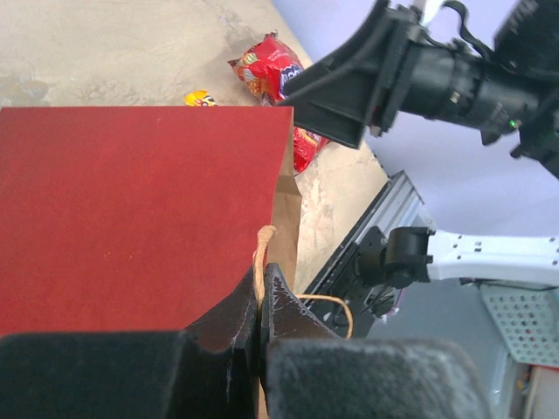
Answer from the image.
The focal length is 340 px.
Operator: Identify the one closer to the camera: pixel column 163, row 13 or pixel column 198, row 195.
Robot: Comparing pixel column 163, row 13 with pixel column 198, row 195, the nearer to the camera is pixel column 198, row 195.
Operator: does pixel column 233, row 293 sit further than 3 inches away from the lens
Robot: yes
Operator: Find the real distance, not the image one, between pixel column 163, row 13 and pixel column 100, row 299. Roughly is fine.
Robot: In the real scene, pixel column 163, row 13 and pixel column 100, row 299 are separated by 20 inches, point to point.
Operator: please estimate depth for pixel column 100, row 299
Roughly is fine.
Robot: The camera depth at pixel column 100, row 299 is 8 inches.
